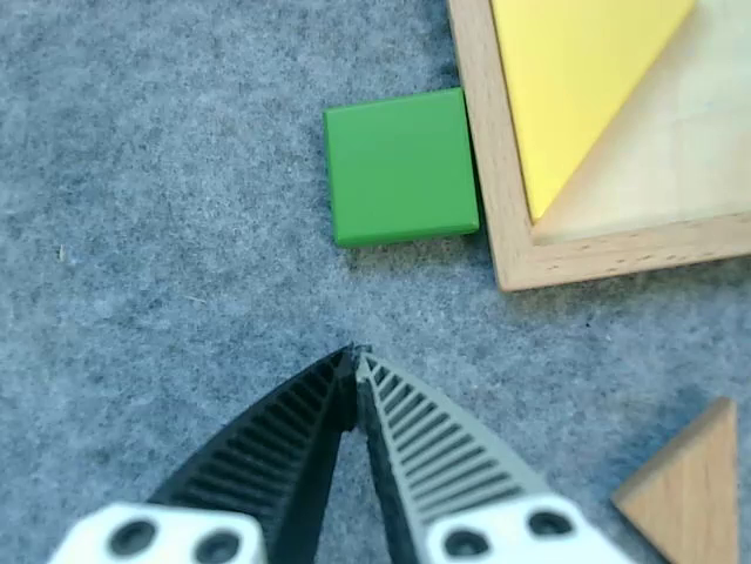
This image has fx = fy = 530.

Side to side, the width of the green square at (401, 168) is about 3.4 centimetres.
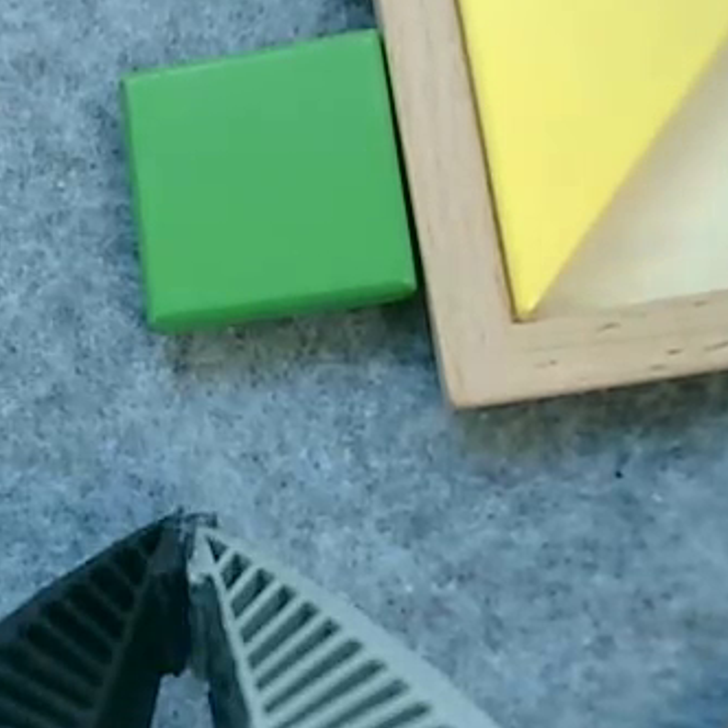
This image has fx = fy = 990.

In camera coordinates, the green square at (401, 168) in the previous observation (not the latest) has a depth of 12.3 centimetres.
